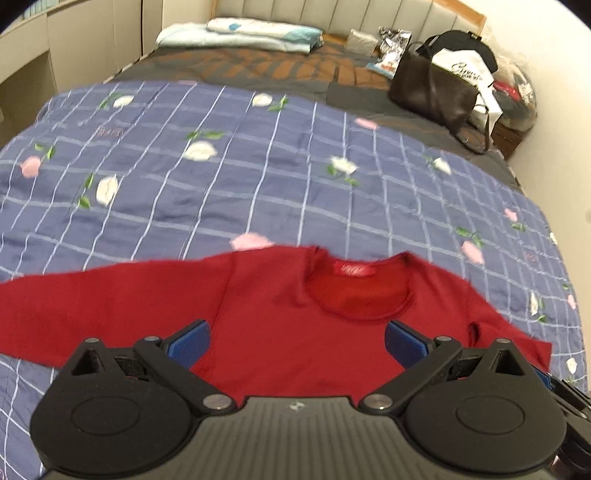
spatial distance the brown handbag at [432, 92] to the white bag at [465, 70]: 39 cm
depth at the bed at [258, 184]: 38 cm
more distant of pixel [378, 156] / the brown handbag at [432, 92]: The brown handbag at [432, 92]
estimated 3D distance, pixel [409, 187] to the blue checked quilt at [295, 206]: 23 cm
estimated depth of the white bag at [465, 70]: 79 cm
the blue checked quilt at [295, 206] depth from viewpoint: 38 cm
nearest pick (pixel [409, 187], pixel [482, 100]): Pixel [409, 187]
